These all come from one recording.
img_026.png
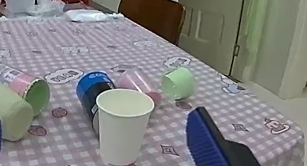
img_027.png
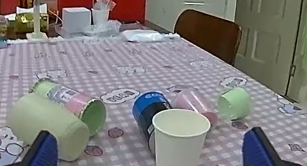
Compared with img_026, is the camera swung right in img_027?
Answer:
no
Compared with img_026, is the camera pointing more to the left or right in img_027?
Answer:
left
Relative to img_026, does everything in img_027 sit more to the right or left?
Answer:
right
